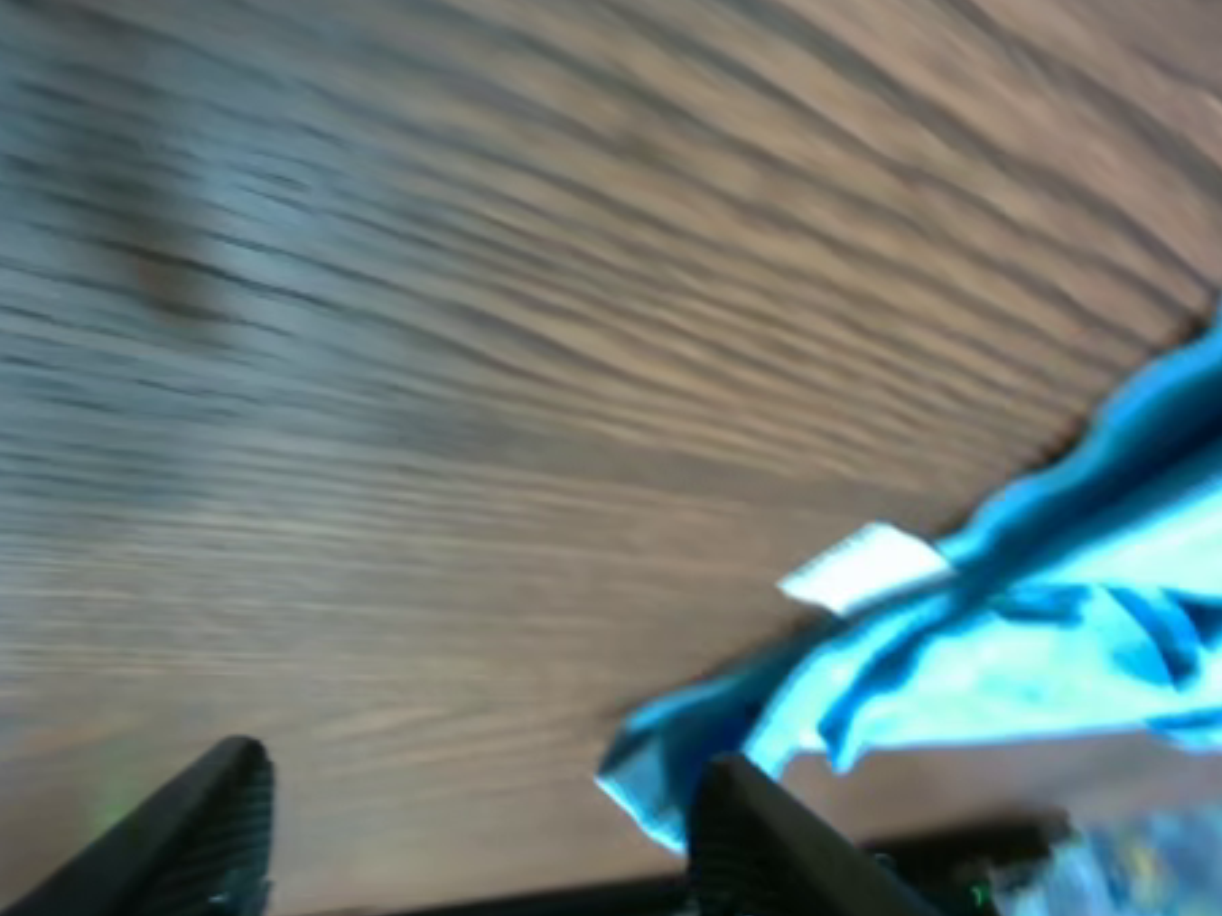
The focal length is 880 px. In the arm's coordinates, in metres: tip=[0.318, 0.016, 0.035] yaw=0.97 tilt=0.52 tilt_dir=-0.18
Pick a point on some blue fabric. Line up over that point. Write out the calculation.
Blue fabric: pixel (1139, 608)
Where the gripper would land: (407, 456)
Error right in the picture: about 0.152 m
Error up in the picture: about -0.070 m
Picture right, in the arm's axes = (cos(yaw), sin(yaw)) = (cos(0.97), sin(0.97)) = (0.565, 0.825)
Picture up, in the arm's axes = (-sin(yaw), cos(yaw)) = (-0.825, 0.565)
Move = error right * picture right + error up * picture up = 0.152 * (0.565, 0.825) + (-0.070) * (-0.825, 0.565) = (0.144, 0.086) m
Target = tip + move = (0.318, 0.016) + (0.144, 0.086) = (0.462, 0.102) m
Distance to move = sqrt(0.144^2 + 0.086^2) = 0.168 m
Lined up before the move (within 0.02 m)? 0.168 >= 0.02, so no
